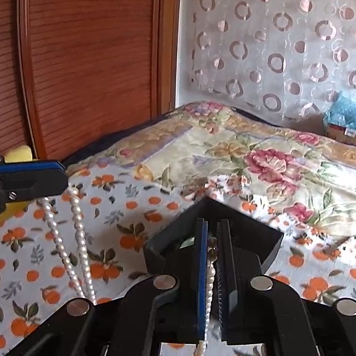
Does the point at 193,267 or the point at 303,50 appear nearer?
the point at 193,267

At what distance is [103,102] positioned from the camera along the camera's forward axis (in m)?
1.15

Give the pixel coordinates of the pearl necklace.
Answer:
(70, 243)

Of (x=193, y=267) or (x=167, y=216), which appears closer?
(x=193, y=267)

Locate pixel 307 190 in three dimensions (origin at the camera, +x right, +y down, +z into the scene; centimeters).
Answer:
(47.4, 5.2, 94.5)

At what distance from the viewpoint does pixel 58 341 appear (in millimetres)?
58

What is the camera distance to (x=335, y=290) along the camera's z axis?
11.98 inches

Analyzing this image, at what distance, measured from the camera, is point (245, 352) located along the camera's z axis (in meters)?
0.25

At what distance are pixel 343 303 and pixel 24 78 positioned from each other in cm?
99.3

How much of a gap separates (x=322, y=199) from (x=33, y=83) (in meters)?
1.10

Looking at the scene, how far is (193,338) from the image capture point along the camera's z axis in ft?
0.23

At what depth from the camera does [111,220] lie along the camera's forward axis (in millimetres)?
435

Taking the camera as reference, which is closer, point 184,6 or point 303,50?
point 303,50

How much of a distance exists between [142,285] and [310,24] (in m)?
2.05

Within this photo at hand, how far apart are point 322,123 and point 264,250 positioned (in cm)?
184.3

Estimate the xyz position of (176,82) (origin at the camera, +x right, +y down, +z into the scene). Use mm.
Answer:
(-30, -868, 2406)

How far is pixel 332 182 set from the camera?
0.99 m

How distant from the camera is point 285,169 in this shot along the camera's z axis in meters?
1.07
